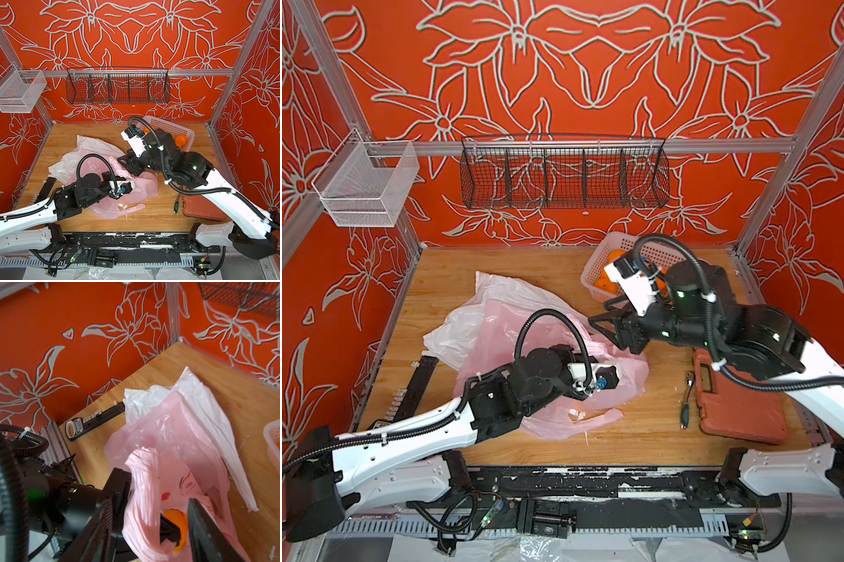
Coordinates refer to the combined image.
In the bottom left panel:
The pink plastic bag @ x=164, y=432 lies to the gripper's right.
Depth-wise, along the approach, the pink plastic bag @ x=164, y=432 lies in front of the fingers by 37.7 centimeters.
